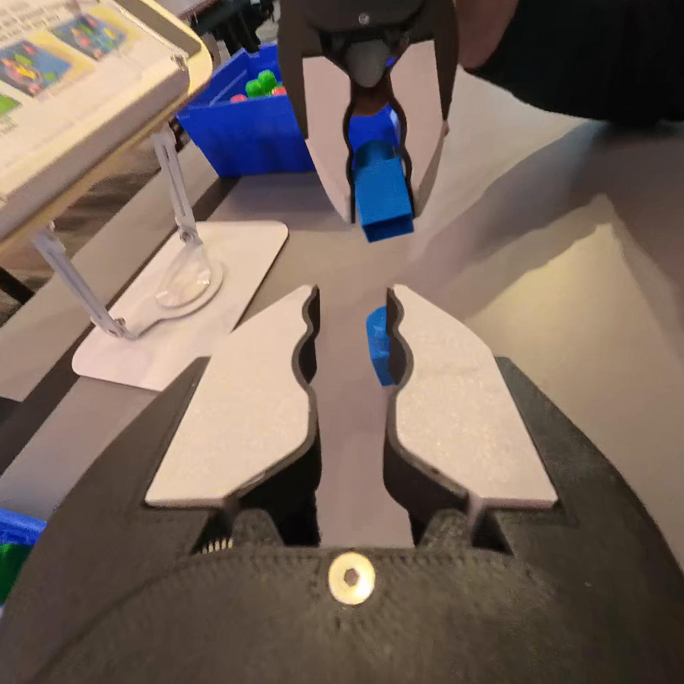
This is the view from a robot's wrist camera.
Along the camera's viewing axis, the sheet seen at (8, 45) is 24.9 cm out.
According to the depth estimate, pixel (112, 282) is 45.5 cm from the camera.
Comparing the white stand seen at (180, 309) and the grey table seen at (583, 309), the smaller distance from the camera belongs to the grey table.
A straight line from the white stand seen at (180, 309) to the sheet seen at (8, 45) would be 22.1 cm long.
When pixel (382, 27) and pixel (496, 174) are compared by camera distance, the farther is pixel (496, 174).
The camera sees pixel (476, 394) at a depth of 8.2 cm.
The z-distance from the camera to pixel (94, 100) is 26.6 cm.
